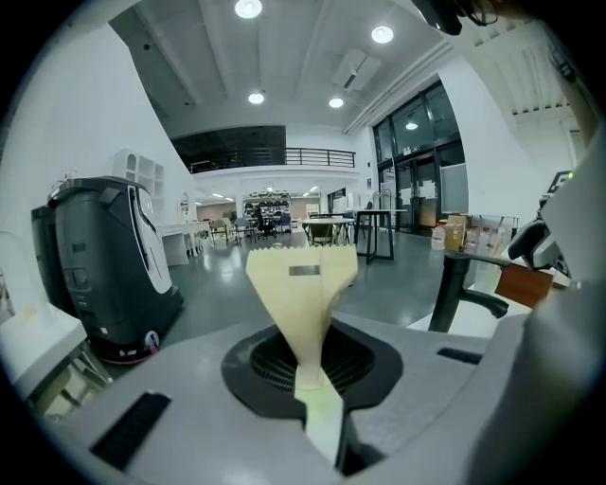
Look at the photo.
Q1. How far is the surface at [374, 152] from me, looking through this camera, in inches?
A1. 203 in

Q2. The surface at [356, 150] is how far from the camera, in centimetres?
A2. 602 cm

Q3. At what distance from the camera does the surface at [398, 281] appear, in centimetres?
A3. 136 cm

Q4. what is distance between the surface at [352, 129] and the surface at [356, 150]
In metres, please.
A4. 1.01 m

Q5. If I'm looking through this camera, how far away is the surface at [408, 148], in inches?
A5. 141 in

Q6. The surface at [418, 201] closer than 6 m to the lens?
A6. Yes

